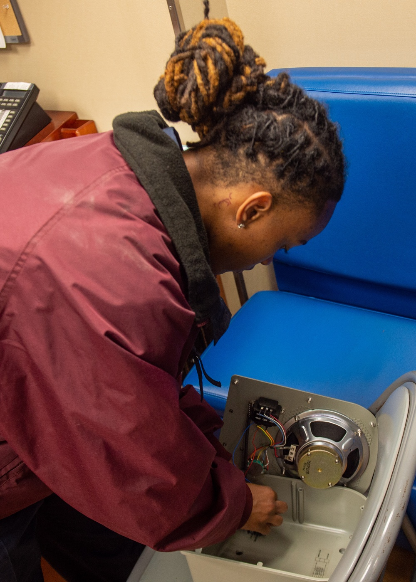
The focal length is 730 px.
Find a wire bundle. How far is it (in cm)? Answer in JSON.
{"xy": [263, 449], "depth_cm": 119.8}
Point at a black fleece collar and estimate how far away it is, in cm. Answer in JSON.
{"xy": [174, 207], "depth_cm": 91.8}
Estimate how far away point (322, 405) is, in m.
1.145
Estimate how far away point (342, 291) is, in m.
1.578
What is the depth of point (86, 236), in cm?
87.7
